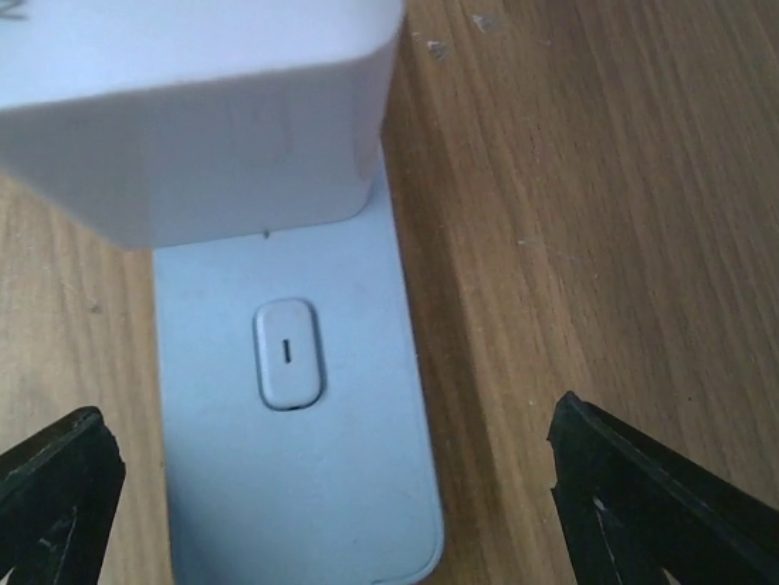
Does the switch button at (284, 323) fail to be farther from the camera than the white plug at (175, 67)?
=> no
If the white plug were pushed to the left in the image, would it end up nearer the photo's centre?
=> no
